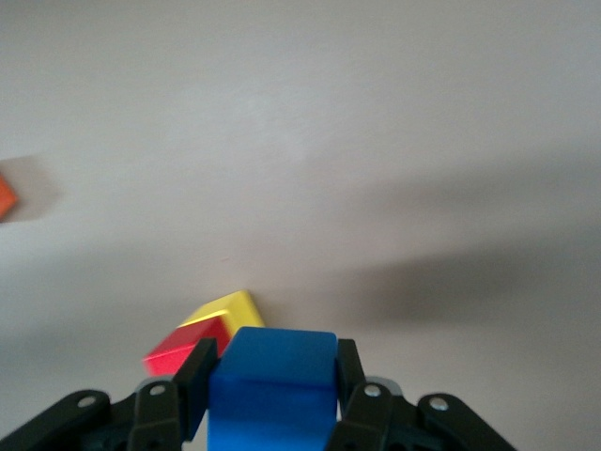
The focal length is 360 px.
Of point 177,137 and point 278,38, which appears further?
point 177,137

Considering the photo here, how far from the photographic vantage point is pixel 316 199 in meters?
0.323

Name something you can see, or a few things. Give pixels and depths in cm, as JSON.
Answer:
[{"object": "blue block", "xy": [273, 389], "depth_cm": 13.0}]

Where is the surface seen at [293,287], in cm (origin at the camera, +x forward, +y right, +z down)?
(34.5, -0.9, 5.8)

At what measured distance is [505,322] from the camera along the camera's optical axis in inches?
12.32

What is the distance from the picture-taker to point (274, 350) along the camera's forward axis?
148 mm

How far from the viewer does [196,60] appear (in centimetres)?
31.7

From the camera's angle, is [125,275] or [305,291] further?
[125,275]

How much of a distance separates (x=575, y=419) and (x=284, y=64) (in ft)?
1.313

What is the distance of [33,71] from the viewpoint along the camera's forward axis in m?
0.350

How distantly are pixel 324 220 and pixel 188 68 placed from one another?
18.1 centimetres

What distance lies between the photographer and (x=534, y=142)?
279 millimetres

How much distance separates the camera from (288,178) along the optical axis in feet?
1.062

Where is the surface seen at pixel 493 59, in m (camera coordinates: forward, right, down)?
(0.273, 0.144, -0.127)

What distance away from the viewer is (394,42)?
28.4 centimetres

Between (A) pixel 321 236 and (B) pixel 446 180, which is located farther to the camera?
(A) pixel 321 236

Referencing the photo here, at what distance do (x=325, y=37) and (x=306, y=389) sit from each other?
26.8 cm

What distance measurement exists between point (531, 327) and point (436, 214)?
0.420ft
